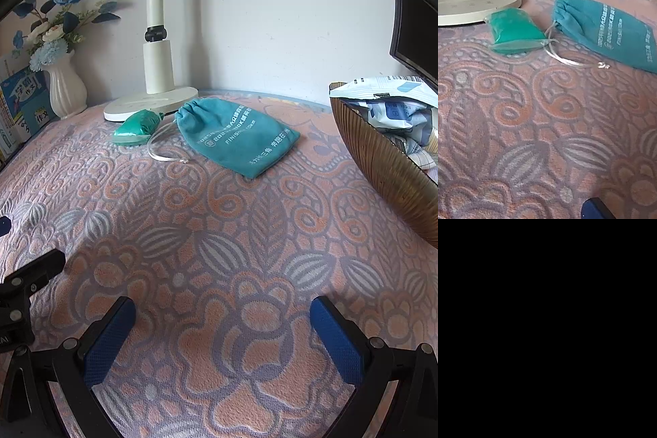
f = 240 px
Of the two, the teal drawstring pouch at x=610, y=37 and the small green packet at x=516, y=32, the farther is the teal drawstring pouch.
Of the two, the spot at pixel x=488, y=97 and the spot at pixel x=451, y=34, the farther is the spot at pixel x=451, y=34.
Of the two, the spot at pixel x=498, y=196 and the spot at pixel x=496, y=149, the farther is the spot at pixel x=496, y=149.
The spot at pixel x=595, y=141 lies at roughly 154 mm from the camera.
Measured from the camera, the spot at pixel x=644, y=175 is 142 mm away.
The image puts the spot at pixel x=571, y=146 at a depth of 149 mm.
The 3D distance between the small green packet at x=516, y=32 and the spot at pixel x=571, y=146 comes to 104 mm.
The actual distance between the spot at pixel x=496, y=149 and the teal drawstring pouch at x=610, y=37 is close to 170 mm.
